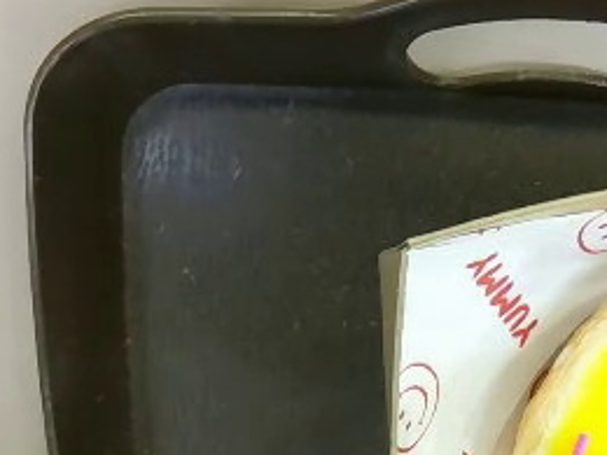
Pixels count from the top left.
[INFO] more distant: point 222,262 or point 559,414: Point 222,262.
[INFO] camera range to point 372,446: 10.0 inches.
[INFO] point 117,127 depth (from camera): 9.6 inches.
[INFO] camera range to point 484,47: 8.7 inches.
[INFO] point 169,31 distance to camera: 8.7 inches.
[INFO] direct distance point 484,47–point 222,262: 3.8 inches.
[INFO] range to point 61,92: 8.8 inches.
